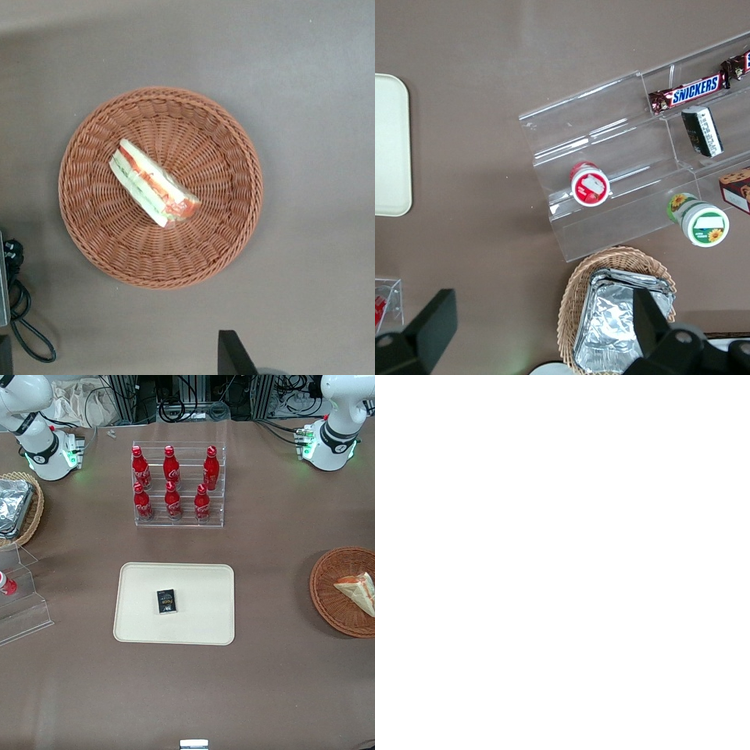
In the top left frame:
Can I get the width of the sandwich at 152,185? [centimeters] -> 5.6cm, roughly.
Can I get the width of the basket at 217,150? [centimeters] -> 29.3cm, roughly.
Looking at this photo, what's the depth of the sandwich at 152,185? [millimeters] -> About 468mm from the camera.
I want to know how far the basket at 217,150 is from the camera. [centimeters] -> The camera is 54.3cm from the basket at 217,150.
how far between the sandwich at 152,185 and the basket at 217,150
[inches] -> 5.3in
